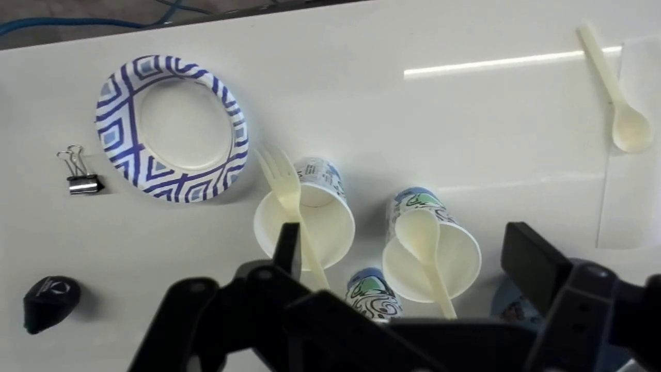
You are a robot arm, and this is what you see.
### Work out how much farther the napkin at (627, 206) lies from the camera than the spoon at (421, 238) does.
about 4.4in

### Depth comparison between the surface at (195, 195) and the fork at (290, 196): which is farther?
the surface at (195, 195)

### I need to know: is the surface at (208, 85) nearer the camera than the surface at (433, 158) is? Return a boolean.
true

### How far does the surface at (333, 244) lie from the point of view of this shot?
about 14.1in

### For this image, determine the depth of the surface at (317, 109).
about 15.8in

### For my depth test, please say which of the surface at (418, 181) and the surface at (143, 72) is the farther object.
the surface at (418, 181)

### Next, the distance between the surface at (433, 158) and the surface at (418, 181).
about 1.2in

